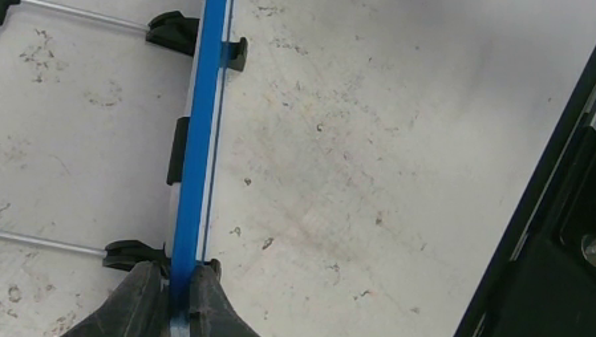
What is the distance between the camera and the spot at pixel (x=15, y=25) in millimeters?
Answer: 347
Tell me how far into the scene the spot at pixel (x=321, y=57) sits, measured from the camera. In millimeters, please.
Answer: 463
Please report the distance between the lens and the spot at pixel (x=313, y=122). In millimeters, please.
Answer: 439
